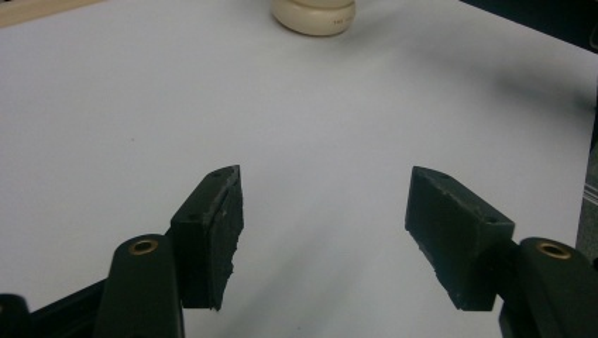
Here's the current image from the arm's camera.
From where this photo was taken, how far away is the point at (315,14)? 13 inches
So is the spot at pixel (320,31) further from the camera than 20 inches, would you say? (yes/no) no
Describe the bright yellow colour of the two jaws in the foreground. They're black, not yellow.
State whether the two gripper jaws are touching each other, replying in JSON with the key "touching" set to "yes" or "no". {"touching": "no"}
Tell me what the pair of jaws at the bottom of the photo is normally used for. Gripping and picking up objects.
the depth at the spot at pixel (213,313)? 7 inches
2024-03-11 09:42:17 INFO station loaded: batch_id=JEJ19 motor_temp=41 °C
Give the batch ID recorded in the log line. The batch ID is JEJ19.
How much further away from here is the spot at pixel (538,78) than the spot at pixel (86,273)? 8 inches
